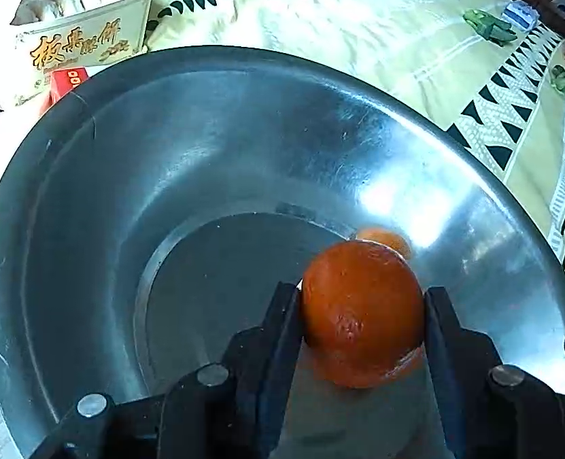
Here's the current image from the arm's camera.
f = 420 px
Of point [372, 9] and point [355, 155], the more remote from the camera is point [372, 9].
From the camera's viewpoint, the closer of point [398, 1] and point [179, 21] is point [179, 21].
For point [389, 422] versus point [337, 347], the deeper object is point [389, 422].
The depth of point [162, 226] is twenty-two centimetres.
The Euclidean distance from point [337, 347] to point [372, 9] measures fifty-eight centimetres.
